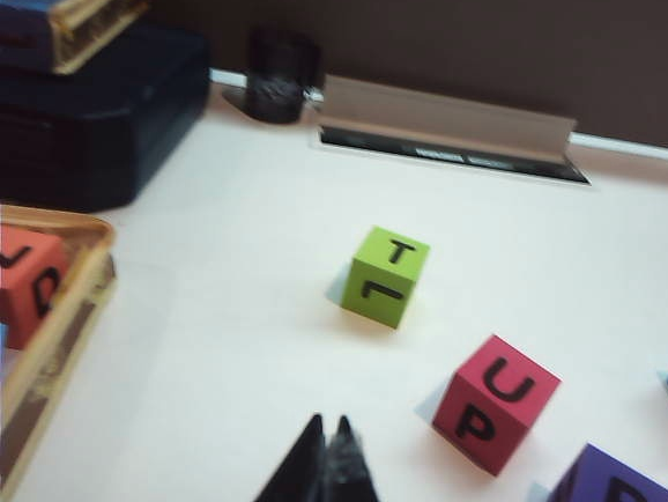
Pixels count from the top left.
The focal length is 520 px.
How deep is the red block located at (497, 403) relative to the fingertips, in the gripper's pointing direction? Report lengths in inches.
About 5.9 inches, forward only.

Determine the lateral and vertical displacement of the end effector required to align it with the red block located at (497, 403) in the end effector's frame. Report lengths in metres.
It's 0.075 metres right and 0.155 metres down.

